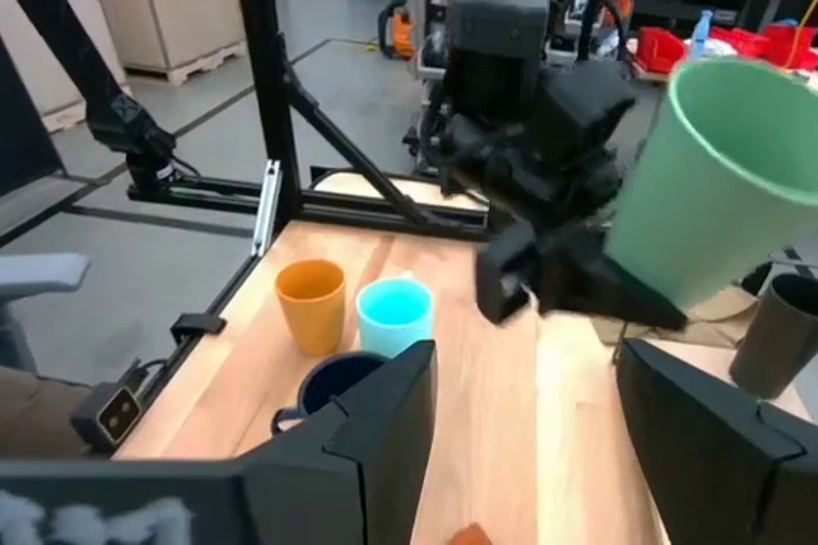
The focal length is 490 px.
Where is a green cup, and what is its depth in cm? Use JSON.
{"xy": [721, 173], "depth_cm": 17.9}
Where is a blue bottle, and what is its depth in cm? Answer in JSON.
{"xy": [700, 32], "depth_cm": 212.5}
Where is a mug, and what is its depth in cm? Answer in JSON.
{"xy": [344, 370], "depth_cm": 48.9}
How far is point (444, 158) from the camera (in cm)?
33.8
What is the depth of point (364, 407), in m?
0.071
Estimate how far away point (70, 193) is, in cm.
237.9
